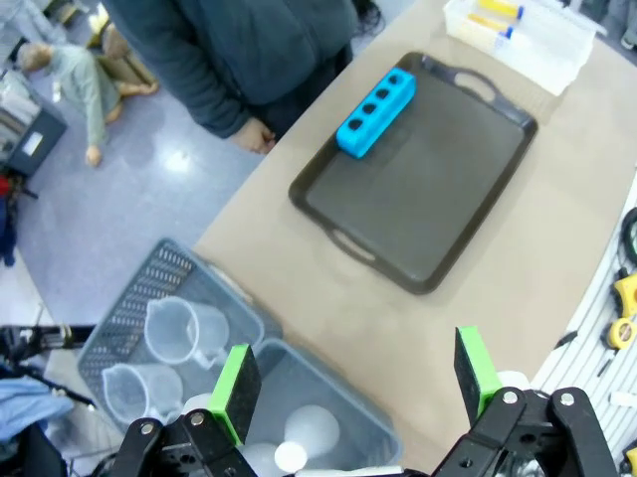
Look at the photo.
Give me the depth of pixel column 346, row 181.
=> 60.2 cm
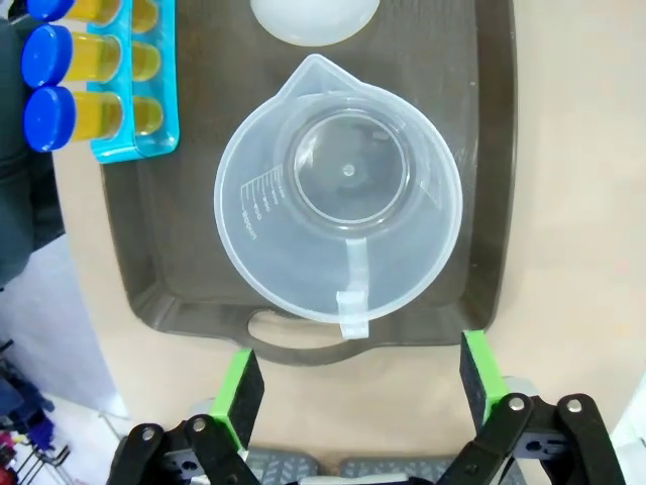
Give me the depth of pixel column 91, row 397.
=> 173.2 cm
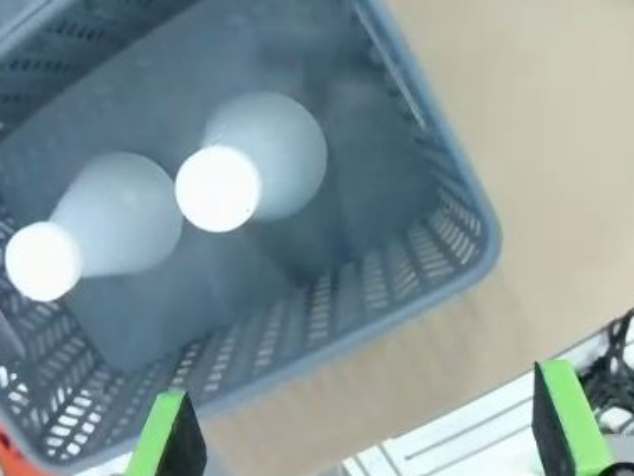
Give me the depth of pixel column 503, row 461.
=> 59.9 cm
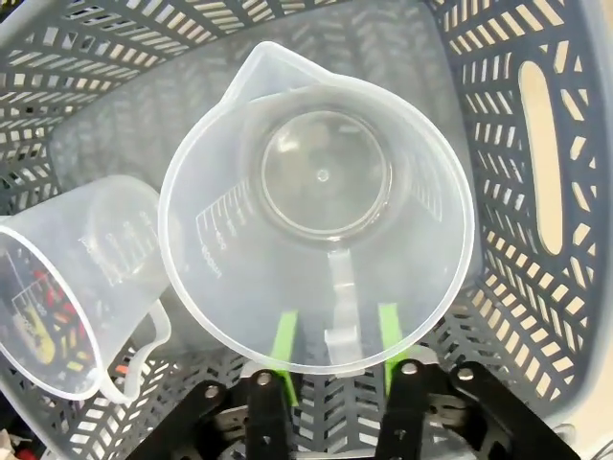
Give me the depth of pixel column 523, row 313.
=> 16.9 cm
